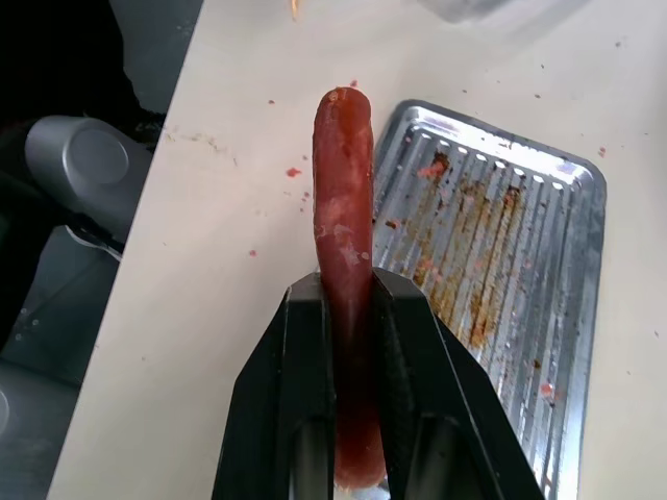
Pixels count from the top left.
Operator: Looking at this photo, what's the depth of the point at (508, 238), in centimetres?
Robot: 23.3 centimetres
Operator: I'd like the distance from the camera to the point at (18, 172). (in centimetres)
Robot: 36.6 centimetres
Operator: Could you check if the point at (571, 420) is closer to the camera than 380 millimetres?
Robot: yep
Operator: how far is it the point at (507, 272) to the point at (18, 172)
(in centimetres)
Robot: 40.8 centimetres
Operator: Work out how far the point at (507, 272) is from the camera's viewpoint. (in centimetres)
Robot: 22.4 centimetres
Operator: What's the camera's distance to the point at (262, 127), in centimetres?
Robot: 25.6 centimetres
